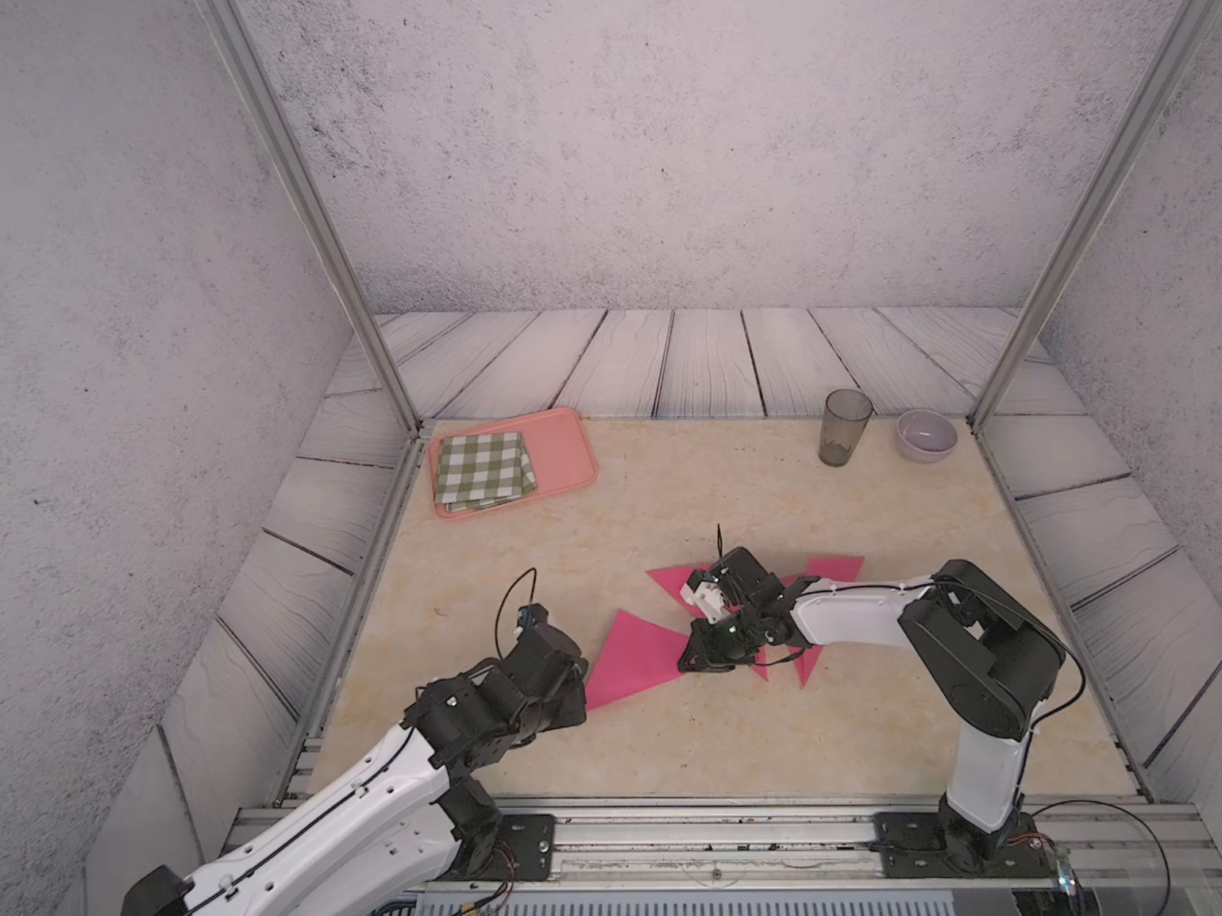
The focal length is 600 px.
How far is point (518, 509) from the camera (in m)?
1.096
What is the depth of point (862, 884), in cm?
72.3
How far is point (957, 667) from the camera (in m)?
0.489
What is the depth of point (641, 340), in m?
1.135
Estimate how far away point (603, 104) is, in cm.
83.7
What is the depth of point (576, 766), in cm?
81.4
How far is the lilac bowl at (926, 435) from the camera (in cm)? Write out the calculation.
Physical span ≈ 11.8 cm
Edge pixels: (895, 435), (957, 435)
Span in the image = 957 - 895 = 62 px
Distance = focal length · physical span / span in the image = 600 · 11.8 / 62 = 114.2 cm
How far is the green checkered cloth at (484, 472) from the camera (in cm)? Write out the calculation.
Physical span ≈ 18.2 cm
Edge pixels: (436, 477), (532, 467)
Span in the image = √((532 - 436)² + (477 - 467)²) = 97 px
Distance = focal length · physical span / span in the image = 600 · 18.2 / 97 = 112.6 cm
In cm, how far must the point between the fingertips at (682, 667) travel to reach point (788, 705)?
16.1
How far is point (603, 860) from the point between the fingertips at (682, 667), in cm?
26.4
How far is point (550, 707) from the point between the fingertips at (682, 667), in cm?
27.5
